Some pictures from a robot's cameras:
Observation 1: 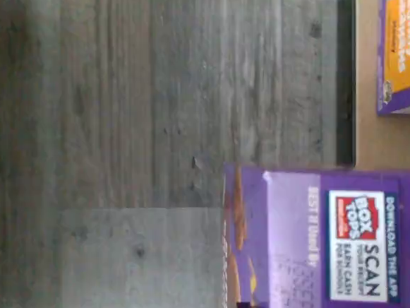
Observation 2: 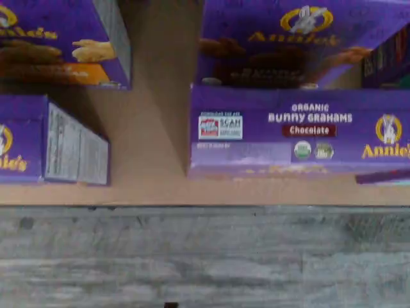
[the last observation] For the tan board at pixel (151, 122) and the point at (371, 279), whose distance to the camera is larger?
Farther: the point at (371, 279)
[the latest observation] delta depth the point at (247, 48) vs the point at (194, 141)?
I'd say 9.0 centimeters.
